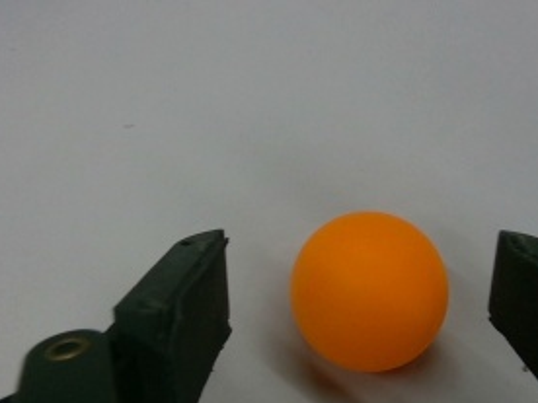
[request] How much jaw opening does the orange ball at 371,291 require? Reply in plain English.
[reply] 3.7 cm, roughly.
